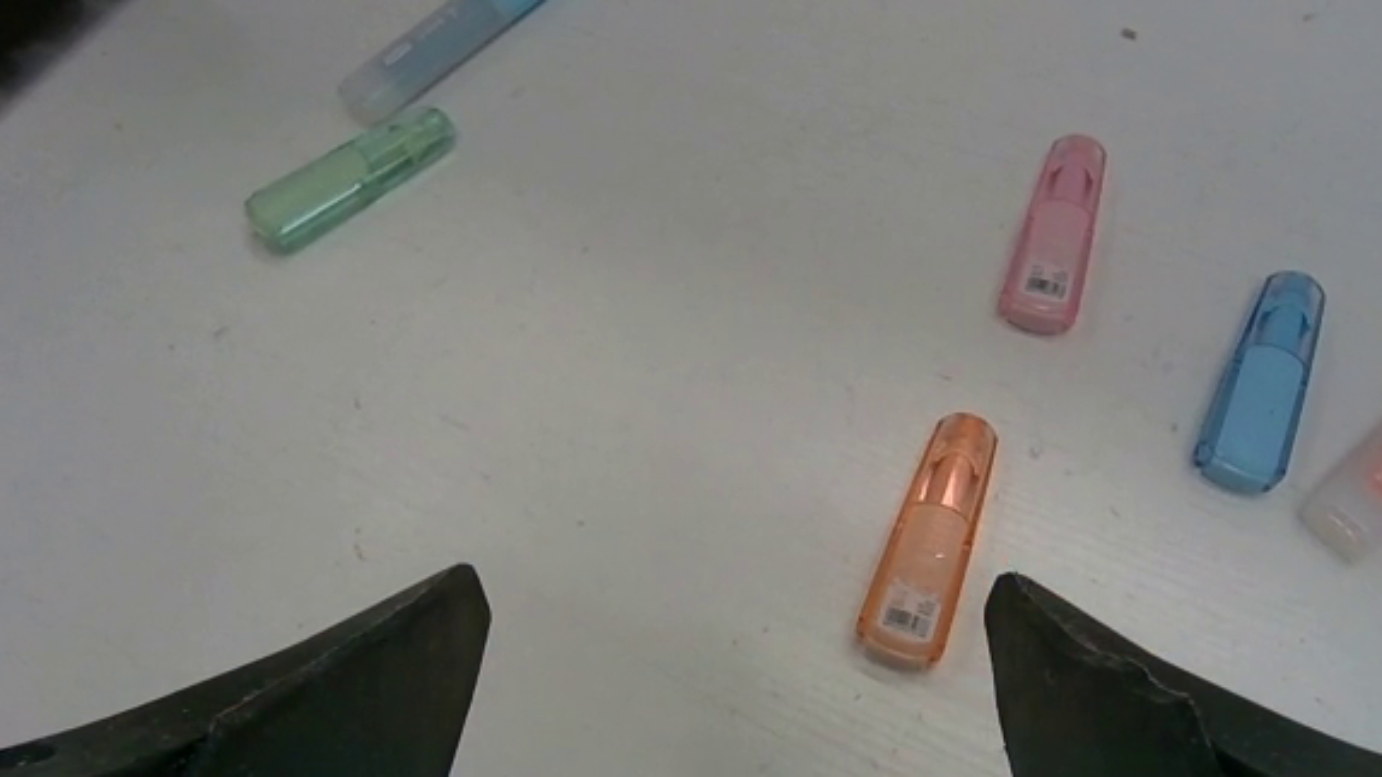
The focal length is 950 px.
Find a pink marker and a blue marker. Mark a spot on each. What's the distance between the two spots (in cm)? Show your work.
Pink marker: at (1043, 290), depth ~ 32.2 cm
Blue marker: at (1257, 406), depth ~ 30.0 cm
Gap in the image plane ~ 7.5 cm
Depth gap = 32.2 - 30.0 = 2.2 cm
Total distance = sqrt(gap in the image plane**2 + depth gap**2) = sqrt(7.5**2 + 2.2**2) = 7.8 cm
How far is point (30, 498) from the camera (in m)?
0.327
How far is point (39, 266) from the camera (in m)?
0.368
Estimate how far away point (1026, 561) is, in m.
0.298
